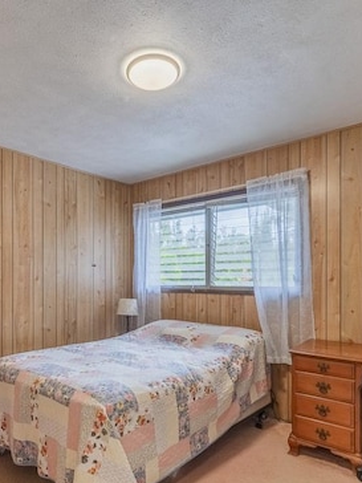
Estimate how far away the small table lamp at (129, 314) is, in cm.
394.5
